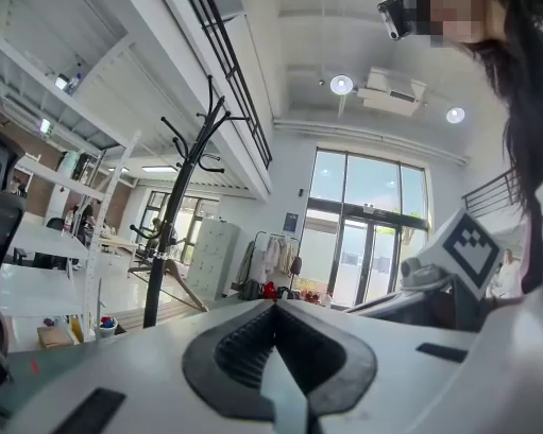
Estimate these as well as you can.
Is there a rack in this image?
Yep
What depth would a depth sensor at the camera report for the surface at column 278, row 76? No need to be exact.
About 347 cm from the camera.
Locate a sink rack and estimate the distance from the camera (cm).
There isn't a sink rack in this view.
